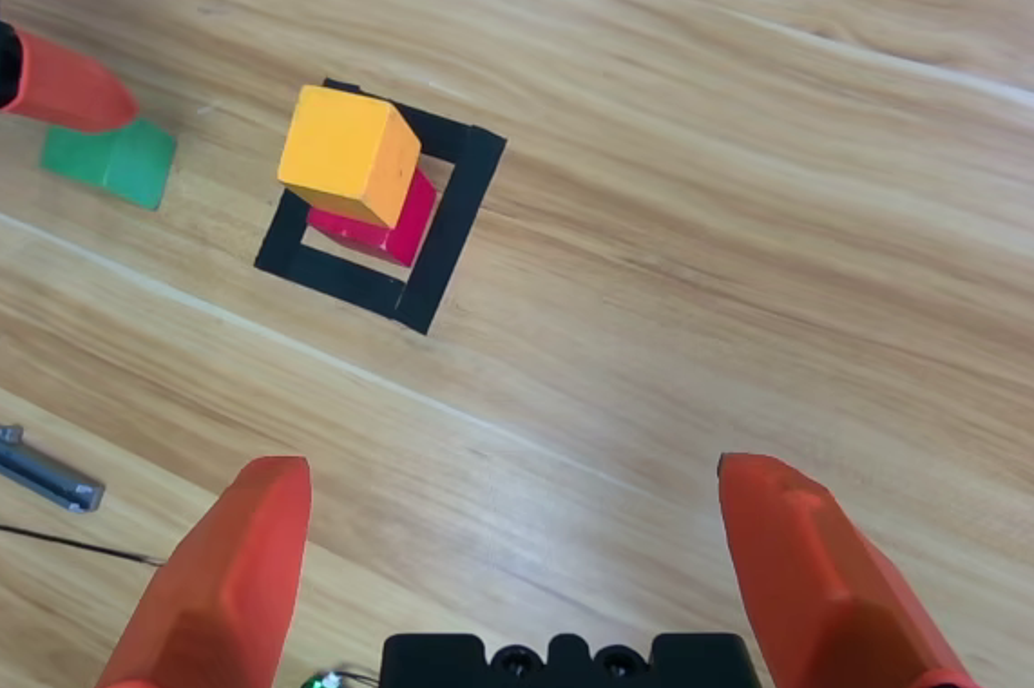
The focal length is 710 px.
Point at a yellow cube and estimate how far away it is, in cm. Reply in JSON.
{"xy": [352, 149], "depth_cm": 26.9}
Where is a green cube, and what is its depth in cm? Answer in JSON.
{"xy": [127, 162], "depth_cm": 35.1}
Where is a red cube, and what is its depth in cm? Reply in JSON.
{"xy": [397, 245], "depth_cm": 33.0}
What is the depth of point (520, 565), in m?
0.343
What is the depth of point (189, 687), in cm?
9.1
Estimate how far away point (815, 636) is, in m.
0.105
